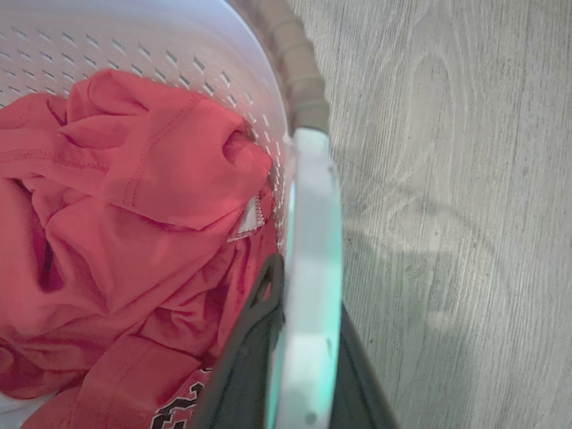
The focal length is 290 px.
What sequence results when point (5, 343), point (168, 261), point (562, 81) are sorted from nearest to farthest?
point (168, 261) → point (5, 343) → point (562, 81)

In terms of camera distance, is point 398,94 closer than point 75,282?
No

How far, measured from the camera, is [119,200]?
13.4 centimetres

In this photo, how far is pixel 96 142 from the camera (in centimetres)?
15.1

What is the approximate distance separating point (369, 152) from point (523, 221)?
0.126 meters

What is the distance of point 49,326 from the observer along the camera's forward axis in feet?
0.513

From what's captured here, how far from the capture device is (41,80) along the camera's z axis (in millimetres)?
158

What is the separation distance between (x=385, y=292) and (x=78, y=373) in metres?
0.205

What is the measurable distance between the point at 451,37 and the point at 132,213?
24.9 centimetres

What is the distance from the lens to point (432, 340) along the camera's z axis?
0.711 feet

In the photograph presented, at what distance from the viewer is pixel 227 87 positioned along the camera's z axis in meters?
0.136

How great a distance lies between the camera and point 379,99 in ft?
0.713

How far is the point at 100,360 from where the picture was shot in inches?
6.19

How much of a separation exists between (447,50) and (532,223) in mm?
144

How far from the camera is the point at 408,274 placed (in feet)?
0.715

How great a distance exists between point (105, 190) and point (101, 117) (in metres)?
0.041

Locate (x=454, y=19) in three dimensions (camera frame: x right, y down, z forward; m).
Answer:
(0.126, -0.146, 0.213)

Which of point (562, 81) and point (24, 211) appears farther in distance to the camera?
point (562, 81)

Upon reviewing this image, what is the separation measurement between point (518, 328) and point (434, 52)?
8.51 inches

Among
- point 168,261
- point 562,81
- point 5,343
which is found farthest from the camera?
point 562,81

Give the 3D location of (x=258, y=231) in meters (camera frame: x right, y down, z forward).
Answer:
(-0.016, 0.010, 0.165)

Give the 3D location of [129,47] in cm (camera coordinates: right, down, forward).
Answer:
(-7.3, -7.8, 13.5)

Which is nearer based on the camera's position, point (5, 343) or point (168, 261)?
point (168, 261)
